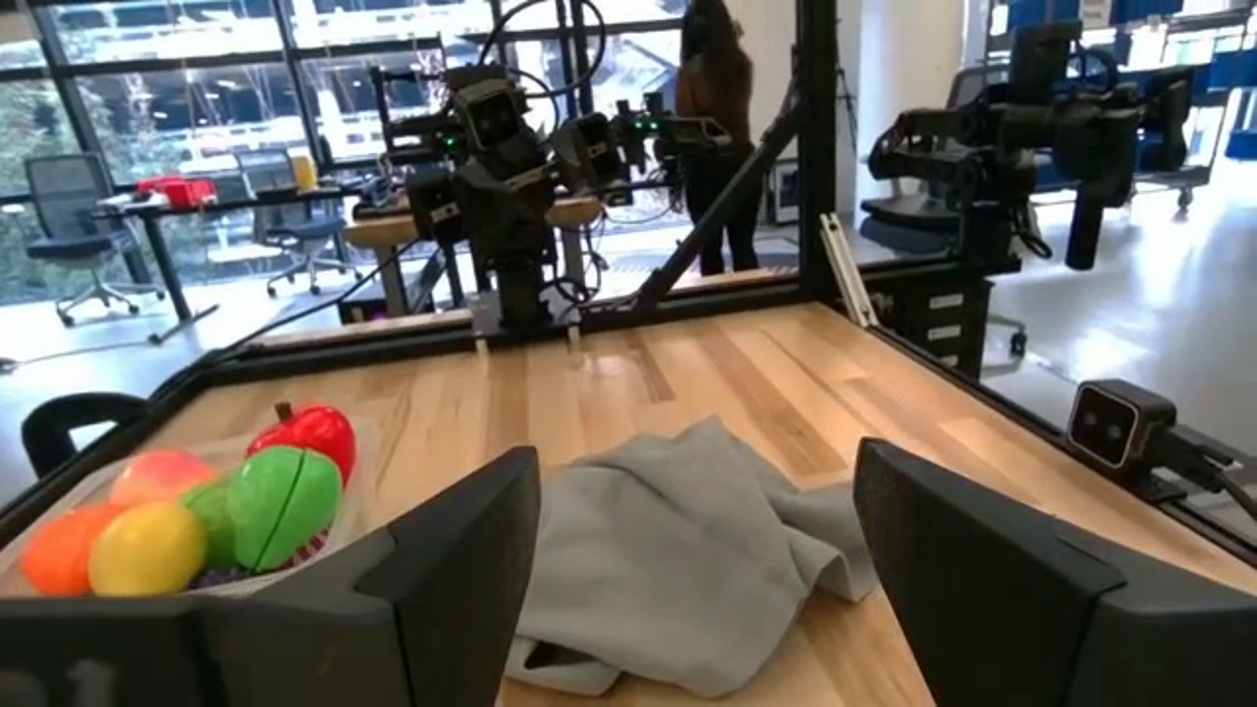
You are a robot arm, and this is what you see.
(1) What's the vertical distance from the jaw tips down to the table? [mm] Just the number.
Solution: 188
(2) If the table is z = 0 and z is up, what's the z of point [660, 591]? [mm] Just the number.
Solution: 32
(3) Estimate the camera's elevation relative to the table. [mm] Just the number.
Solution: 249
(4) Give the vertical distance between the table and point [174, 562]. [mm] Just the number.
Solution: 71
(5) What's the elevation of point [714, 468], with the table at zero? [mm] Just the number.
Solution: 66
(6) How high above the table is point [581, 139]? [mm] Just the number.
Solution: 216
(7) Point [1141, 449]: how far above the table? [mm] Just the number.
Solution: 30
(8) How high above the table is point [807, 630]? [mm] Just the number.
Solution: 0
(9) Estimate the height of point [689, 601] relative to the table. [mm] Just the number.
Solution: 30
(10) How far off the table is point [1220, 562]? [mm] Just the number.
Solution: 0
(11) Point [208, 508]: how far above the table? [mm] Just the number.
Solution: 71
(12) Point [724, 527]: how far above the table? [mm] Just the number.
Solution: 53
